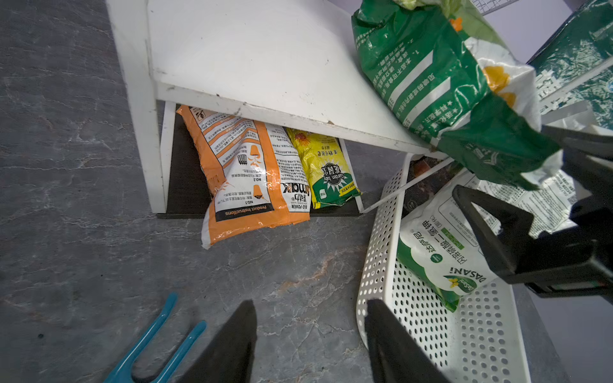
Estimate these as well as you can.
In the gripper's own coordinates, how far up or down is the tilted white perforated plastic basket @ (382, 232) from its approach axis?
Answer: It's 11.0 centimetres down in the gripper's frame.
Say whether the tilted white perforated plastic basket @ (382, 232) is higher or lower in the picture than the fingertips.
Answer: In the picture, the tilted white perforated plastic basket @ (382, 232) appears higher than the fingertips.
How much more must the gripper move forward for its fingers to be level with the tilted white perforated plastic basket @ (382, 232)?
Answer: 19.5 centimetres or so.
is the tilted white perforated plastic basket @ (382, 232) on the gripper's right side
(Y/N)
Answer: Y
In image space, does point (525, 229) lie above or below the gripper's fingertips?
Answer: In the picture, point (525, 229) is above the gripper's fingertips.
